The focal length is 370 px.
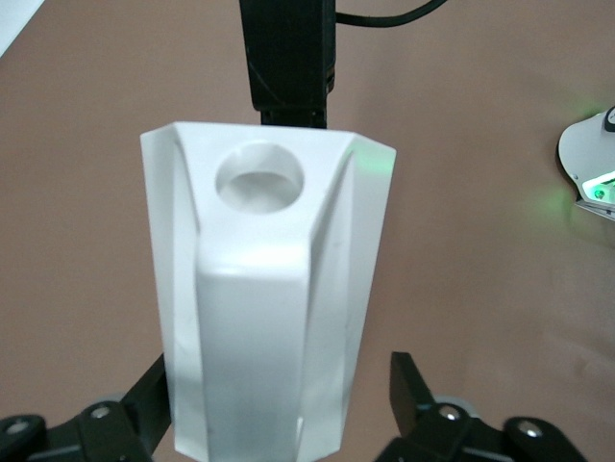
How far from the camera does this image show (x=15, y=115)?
1.841ft

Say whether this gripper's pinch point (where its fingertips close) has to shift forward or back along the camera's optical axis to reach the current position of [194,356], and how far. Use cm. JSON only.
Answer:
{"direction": "back", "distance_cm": 5.1}

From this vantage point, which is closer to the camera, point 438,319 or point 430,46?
point 438,319

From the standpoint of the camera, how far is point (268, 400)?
107mm

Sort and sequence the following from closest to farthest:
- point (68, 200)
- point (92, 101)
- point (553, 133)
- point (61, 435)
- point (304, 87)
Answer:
1. point (61, 435)
2. point (304, 87)
3. point (68, 200)
4. point (92, 101)
5. point (553, 133)

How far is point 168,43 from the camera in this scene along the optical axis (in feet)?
2.063

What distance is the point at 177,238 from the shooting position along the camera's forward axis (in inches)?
4.34

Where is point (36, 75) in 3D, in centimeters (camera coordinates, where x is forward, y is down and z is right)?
(58.2, -25.1, -43.1)

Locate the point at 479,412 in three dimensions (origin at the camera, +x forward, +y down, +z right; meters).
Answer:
(0.545, 0.261, 0.248)

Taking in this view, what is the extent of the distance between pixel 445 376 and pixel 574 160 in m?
0.456

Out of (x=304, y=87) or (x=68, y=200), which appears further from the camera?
(x=68, y=200)

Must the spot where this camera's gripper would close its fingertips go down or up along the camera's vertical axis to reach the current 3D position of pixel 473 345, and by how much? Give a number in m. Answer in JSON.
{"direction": "down", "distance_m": 0.106}

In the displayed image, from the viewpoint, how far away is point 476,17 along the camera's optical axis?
2.425 feet

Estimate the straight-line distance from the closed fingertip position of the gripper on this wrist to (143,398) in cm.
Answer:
6.4

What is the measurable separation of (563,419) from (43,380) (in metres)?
0.740

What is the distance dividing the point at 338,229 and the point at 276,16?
0.087 metres

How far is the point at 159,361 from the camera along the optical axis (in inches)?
5.48

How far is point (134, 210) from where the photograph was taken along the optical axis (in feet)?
1.805

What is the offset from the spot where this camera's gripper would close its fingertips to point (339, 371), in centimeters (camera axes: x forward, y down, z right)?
(-3.9, -1.7, 2.0)

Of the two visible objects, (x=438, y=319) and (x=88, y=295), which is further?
(x=438, y=319)

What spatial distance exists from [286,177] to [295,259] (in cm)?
2.9

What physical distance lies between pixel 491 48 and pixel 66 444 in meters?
0.863

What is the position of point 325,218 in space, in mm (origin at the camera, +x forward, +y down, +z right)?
(106, -5, 4)

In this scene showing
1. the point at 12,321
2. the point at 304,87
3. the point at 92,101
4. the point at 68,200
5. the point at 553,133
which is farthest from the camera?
the point at 553,133

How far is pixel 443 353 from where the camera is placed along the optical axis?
1.835 feet

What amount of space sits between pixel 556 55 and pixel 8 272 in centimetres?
102.7

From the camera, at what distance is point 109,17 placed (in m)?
0.626
